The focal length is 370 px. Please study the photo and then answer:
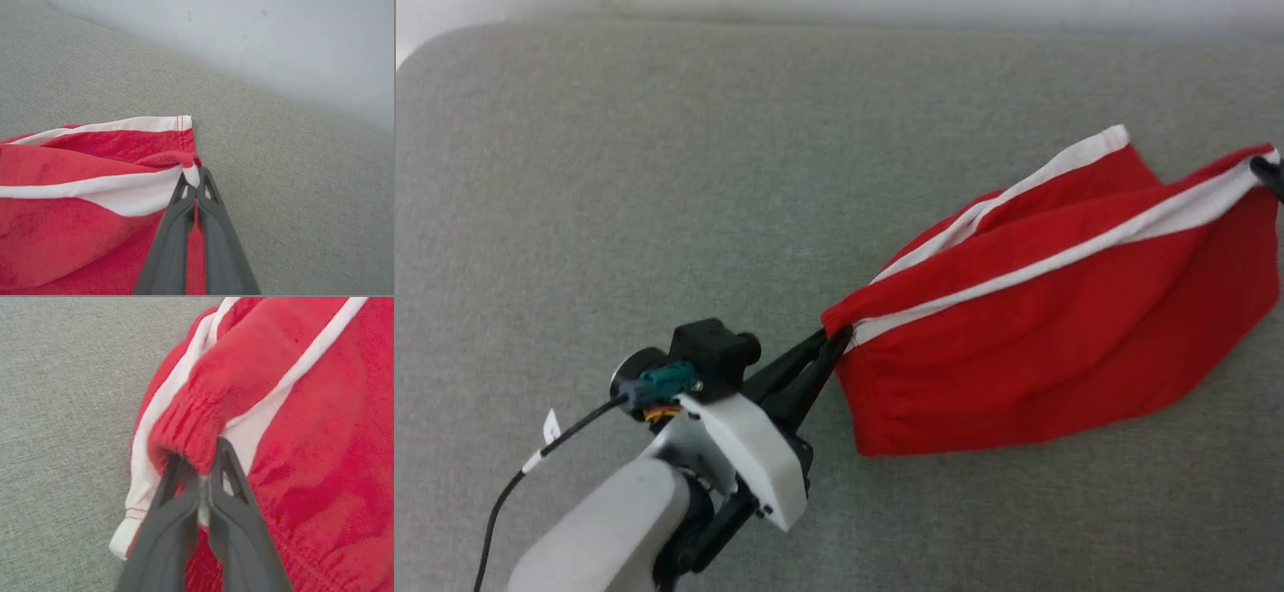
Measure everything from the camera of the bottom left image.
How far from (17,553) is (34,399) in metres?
0.083

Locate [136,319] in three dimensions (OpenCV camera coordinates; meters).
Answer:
(-0.045, -0.092, 0.267)

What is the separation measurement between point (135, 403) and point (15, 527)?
89 millimetres

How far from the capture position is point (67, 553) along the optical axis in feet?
0.546

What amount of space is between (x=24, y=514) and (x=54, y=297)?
16.7cm

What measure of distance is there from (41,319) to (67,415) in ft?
0.283

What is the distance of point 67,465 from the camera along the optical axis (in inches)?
7.38

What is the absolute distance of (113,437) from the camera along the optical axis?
0.664 feet

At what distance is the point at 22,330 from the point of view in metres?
0.234

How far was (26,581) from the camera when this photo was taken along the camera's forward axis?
6.18 inches

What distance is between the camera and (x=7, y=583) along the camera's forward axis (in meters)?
0.155

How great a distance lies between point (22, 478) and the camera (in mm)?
179

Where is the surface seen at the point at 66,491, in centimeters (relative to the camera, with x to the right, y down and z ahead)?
(-6.1, 2.2, 18.0)

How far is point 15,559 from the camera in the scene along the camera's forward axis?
16.0 cm

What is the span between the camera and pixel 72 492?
0.181 meters

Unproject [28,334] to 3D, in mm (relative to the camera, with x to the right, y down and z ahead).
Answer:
(-107, -70, 233)

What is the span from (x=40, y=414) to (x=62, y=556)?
7.7 centimetres
